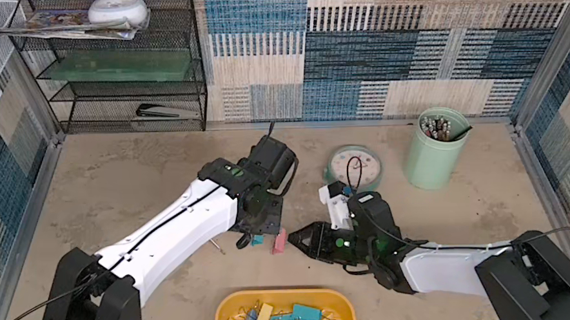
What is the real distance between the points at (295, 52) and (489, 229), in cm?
57.2
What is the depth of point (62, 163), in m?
1.174
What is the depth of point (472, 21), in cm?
106.0
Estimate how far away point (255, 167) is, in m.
0.696
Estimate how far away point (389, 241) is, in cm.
77.9
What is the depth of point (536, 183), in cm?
112.6
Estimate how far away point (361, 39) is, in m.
1.091
